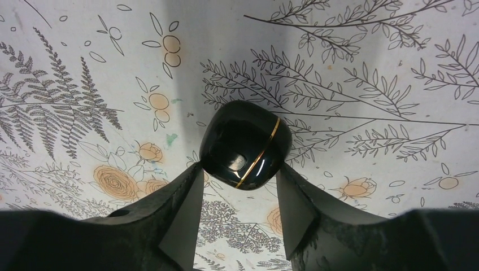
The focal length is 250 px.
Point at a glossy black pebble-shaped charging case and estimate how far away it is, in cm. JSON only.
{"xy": [247, 139], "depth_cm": 12.2}
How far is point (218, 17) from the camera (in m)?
0.112
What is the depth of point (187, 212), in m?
0.100
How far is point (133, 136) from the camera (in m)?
0.167
